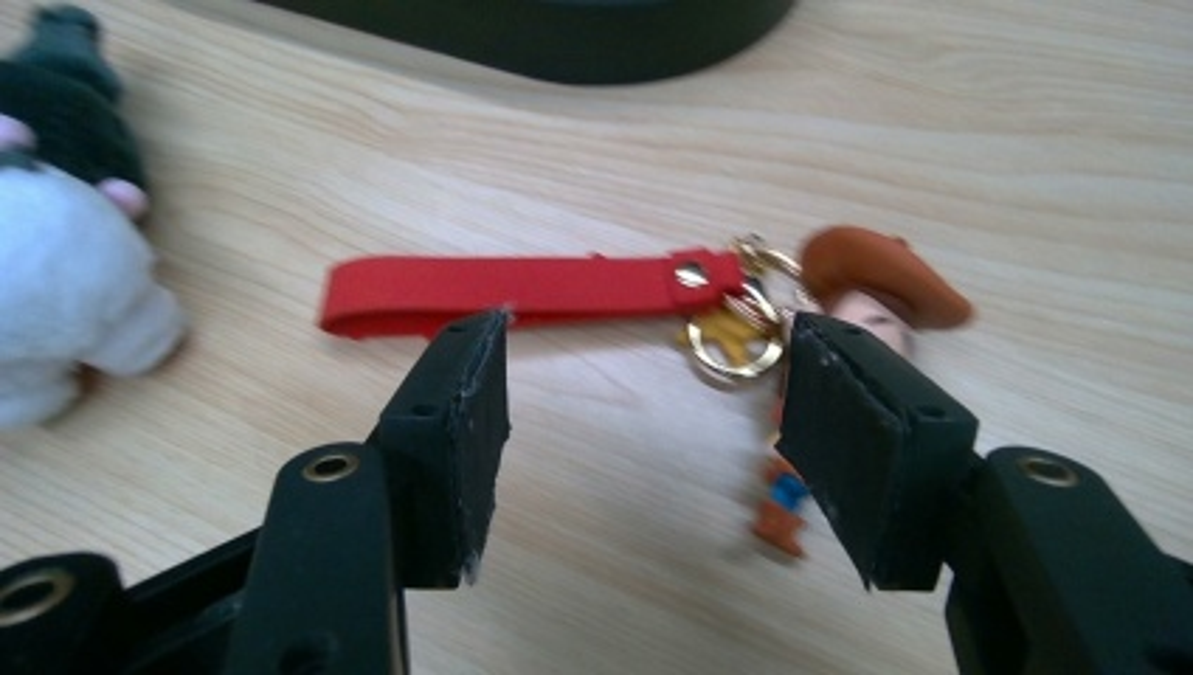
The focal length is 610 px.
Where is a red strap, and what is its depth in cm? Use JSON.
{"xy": [395, 293], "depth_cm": 14.9}
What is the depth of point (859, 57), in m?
0.20
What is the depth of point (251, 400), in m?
0.15
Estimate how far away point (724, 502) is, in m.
0.14
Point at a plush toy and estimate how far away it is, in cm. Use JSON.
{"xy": [88, 313], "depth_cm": 13.4}
